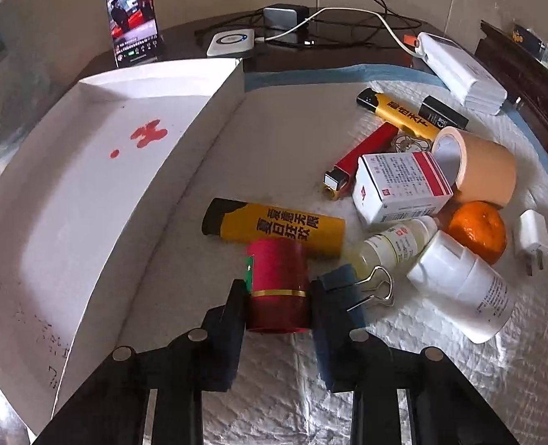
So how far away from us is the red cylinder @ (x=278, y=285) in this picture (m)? About 0.103 meters
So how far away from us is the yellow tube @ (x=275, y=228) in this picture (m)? About 0.133 meters
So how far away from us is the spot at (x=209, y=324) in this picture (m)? About 0.087 meters
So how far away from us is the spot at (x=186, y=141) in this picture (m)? About 0.139 meters
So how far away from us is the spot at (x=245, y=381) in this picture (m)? About 0.106 meters
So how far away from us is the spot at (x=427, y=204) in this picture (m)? About 0.121 meters
